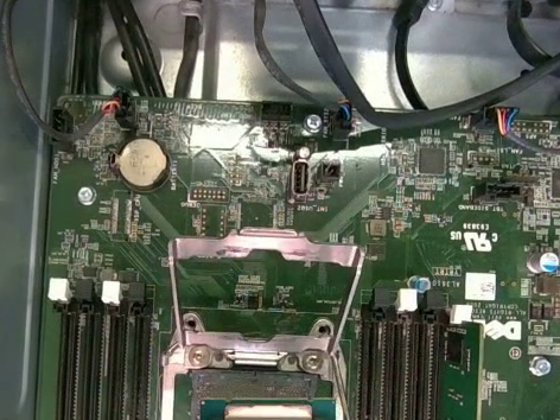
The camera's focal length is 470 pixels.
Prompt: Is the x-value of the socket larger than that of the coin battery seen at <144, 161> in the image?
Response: yes

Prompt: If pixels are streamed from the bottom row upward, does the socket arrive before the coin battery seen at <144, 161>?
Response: yes

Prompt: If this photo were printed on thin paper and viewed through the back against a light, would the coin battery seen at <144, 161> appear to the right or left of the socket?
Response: right

